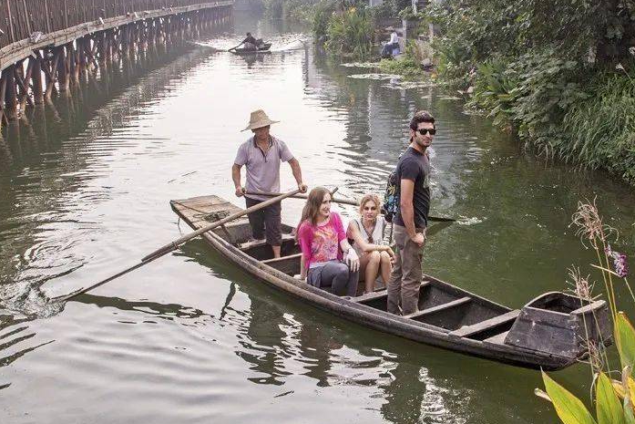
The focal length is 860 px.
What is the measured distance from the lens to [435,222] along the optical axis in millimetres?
12024

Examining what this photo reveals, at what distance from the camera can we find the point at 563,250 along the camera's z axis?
10679 millimetres

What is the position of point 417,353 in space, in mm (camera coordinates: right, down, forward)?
(925, 1300, 7963)

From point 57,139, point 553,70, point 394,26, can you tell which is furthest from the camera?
point 394,26

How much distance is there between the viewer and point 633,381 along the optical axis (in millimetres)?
3791

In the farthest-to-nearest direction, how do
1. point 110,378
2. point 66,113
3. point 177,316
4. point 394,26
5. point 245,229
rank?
point 394,26, point 66,113, point 245,229, point 177,316, point 110,378

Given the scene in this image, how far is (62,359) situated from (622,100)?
372 inches

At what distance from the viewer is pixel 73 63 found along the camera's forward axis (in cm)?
3082

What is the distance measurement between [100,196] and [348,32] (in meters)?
24.6

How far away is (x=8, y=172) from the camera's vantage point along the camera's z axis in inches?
622

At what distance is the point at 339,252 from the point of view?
8.89 meters

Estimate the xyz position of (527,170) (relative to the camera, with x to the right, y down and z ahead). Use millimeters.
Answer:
(3607, -702, 14640)

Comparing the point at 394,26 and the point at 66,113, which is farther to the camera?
the point at 394,26

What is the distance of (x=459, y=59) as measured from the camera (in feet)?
64.7

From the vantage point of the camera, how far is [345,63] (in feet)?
111

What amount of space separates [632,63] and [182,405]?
10.6m

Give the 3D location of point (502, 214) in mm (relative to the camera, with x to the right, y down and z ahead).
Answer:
(2660, 39, 12317)

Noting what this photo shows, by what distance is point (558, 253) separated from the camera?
1056 centimetres

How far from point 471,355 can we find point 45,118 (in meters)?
17.5

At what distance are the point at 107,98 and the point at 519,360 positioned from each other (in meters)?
21.7

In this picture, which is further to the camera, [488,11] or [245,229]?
[488,11]

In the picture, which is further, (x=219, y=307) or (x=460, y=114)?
(x=460, y=114)

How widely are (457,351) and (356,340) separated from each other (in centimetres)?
128
